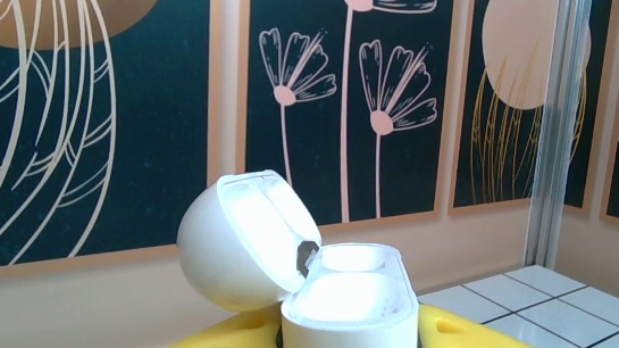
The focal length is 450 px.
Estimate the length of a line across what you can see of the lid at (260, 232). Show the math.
True size ≈ 2.6 cm
Edge pixels: (193, 286), (300, 201)
Size in the image = √((300 - 193)² + (286 - 201)²) = 137 px
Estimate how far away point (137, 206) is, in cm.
45.9
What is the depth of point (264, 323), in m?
0.08
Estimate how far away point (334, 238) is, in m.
0.60
